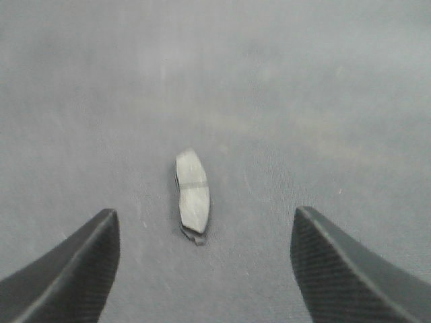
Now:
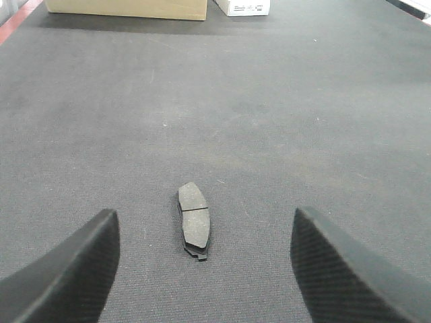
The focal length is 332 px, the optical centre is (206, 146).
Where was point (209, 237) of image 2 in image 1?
[208, 218]
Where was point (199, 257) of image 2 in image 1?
[196, 241]
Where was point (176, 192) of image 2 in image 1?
[174, 162]
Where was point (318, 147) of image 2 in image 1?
[335, 108]
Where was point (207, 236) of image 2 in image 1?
[206, 219]
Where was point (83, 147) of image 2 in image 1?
[69, 98]
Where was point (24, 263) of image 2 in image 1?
[8, 242]
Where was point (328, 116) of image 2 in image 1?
[351, 66]
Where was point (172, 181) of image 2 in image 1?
[170, 146]
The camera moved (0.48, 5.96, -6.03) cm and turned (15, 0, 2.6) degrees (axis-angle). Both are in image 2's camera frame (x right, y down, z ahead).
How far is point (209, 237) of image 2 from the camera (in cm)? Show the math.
Match in image 1: (208, 218)
Lens distortion: small
Corrected for the turn = (208, 218) rotated by (-15, 0, -2.6) degrees = (214, 317)
Parallax in y = 317 - 237 = 80 px
Pixels from centre = 317 - 146 = 171 px
Depth = (focal length * move down - pixels from centre * move ahead) / parallax = (332 * 5.96 - 171 * (-6.03)) / 80 = (1978.72 - (-1031.13)) / 80 = 3009.85 / 80 = 37.6 cm
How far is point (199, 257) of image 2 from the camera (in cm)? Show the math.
Match in image 1: (196, 241)
Lens distortion: small
Corrected for the turn = (196, 241) rotated by (-15, 0, -2.6) degrees = (202, 346)
Parallax in y = 346 - 257 = 89 px
Pixels from centre = 346 - 146 = 200 px
Depth = (focal length * move down - pixels from centre * move ahead) / parallax = (332 * 5.96 - 200 * (-6.03)) / 89 = (1978.72 - (-1206)) / 89 = 3184.72 / 89 = 35.8 cm
